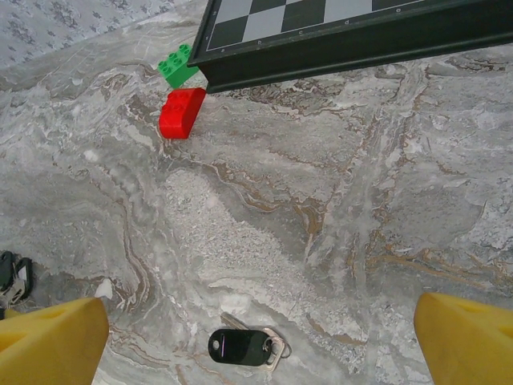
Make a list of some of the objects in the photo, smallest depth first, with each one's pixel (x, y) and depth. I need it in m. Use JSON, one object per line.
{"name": "key with black tag", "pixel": [244, 347], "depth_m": 0.212}
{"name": "chessboard", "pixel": [235, 22], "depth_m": 0.322}
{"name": "red toy block", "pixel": [179, 112], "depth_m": 0.324}
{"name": "green toy block", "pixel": [175, 70], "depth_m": 0.364}

